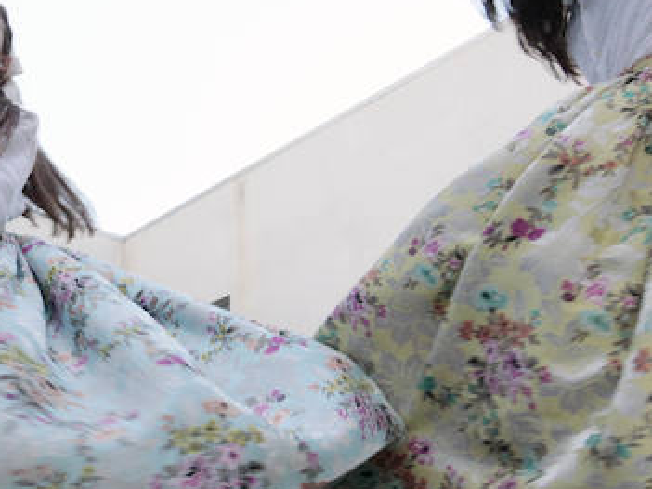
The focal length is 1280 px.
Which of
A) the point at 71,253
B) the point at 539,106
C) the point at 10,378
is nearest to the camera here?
the point at 10,378

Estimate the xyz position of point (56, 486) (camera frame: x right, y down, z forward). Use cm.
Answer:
(-34, 30, 158)

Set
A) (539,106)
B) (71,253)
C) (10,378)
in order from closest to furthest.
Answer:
(10,378)
(71,253)
(539,106)

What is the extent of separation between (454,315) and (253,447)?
1.45 ft

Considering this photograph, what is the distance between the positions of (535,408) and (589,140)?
1.47 feet

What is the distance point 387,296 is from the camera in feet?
6.87

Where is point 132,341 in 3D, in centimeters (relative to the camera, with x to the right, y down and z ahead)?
(-29, 14, 187)

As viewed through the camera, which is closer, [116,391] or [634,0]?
[116,391]

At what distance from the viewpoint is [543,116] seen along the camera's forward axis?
2.25 m

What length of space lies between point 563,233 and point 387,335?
0.32 m

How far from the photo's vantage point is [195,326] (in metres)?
2.08

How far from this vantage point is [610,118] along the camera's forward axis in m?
2.08

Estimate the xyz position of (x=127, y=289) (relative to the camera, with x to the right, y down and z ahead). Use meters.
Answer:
(-0.34, 0.08, 2.16)

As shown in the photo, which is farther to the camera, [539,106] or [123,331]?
[539,106]

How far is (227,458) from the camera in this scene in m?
1.71

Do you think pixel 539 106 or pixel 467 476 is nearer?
pixel 467 476

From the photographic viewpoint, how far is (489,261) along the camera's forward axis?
2017 mm

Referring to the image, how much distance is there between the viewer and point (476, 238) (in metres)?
2.06

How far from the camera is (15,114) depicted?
2.33m

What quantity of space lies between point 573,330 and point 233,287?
1025 cm

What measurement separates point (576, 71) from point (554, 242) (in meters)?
0.69

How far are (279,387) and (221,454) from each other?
0.74 ft

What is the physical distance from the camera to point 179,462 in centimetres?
167
